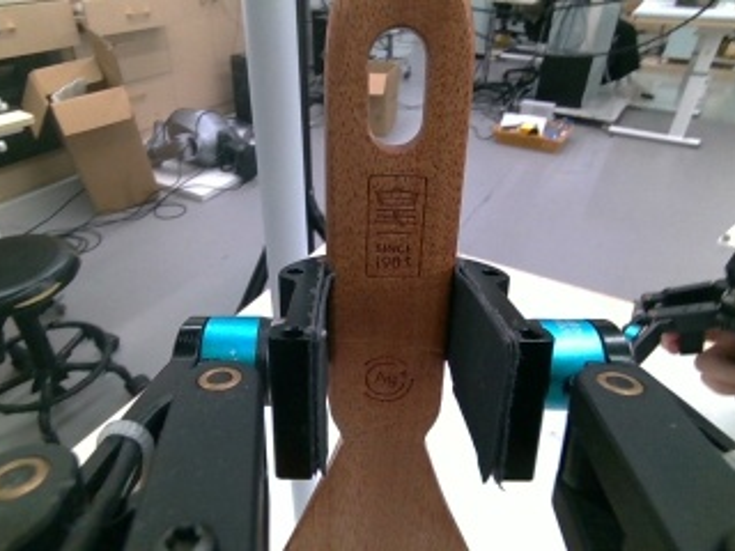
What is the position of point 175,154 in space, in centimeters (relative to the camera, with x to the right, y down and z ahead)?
(-97.2, -61.1, 247.0)

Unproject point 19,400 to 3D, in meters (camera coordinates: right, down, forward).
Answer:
(-0.885, 0.319, 1.211)

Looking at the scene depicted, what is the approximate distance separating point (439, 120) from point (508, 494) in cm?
42.3

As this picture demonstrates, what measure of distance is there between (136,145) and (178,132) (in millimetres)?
402

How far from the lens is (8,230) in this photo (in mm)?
2026

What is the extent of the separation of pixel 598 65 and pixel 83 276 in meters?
3.311

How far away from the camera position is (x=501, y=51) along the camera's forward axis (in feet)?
14.595

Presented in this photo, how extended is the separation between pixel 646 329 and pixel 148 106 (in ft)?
9.532

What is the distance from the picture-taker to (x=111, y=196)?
2.143m

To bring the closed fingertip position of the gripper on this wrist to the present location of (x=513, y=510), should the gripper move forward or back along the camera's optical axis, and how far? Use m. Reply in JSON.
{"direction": "forward", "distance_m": 0.309}

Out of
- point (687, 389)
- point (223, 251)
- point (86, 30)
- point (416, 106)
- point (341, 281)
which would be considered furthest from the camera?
point (416, 106)

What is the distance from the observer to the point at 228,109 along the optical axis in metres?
3.217

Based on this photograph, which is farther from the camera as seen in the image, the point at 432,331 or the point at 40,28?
the point at 40,28

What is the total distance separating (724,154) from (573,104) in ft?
3.011

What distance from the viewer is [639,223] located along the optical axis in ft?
7.169

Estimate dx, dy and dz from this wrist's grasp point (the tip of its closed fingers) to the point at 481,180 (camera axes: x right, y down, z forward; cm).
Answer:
(56.4, -48.6, 242.7)

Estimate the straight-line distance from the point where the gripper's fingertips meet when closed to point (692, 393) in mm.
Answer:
562

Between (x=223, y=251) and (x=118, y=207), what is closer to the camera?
(x=223, y=251)

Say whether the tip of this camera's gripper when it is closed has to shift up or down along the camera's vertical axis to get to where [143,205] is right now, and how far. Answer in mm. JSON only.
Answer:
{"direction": "up", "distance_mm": 331}

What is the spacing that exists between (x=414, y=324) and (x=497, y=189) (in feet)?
8.138

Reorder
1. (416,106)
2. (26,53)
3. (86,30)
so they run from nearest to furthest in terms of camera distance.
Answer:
(26,53)
(86,30)
(416,106)

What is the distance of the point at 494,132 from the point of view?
298.0cm

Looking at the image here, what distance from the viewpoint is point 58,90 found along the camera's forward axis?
2.120m

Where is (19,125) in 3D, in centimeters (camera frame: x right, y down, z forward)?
(-92.3, -39.9, 126.4)

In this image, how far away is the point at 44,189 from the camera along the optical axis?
2368mm

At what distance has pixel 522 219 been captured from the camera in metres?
2.206
